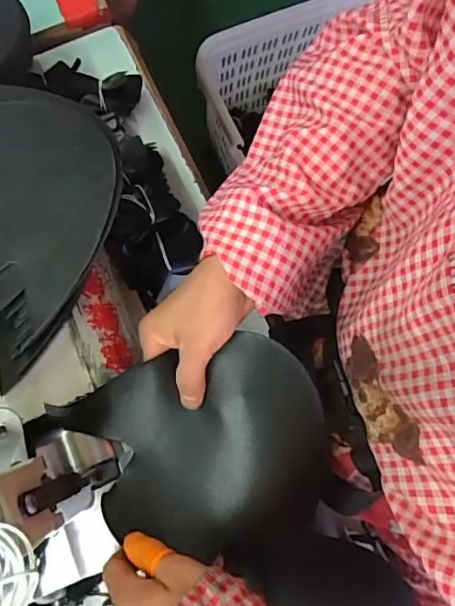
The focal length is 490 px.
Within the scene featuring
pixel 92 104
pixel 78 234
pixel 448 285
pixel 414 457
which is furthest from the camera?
pixel 92 104

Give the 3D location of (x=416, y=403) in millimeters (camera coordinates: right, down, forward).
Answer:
(106, 56, 309)

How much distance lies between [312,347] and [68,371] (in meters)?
0.209

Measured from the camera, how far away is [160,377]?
0.373 meters

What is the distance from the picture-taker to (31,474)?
0.991 feet

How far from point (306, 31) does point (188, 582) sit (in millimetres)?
1246

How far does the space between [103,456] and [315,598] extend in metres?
0.274

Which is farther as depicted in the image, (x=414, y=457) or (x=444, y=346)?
(x=414, y=457)

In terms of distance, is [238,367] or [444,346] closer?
[444,346]

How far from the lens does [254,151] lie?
39.1cm

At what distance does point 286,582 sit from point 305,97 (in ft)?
1.473

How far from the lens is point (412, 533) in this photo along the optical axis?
327 millimetres

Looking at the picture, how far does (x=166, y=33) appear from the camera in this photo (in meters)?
1.558

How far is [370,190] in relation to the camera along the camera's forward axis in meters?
0.369

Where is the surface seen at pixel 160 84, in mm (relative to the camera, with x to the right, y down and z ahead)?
(-244, -784, 1688)

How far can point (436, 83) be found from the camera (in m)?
0.281

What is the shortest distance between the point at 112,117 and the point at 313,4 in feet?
2.745

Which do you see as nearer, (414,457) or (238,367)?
(414,457)

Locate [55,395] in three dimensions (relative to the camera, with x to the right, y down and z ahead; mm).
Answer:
(-137, 72, 380)

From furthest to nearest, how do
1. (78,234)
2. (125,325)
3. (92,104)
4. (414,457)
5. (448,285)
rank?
(92,104)
(125,325)
(78,234)
(414,457)
(448,285)

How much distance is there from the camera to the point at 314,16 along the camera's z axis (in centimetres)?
117.0

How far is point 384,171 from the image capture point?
366 millimetres

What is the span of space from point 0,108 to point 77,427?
265mm
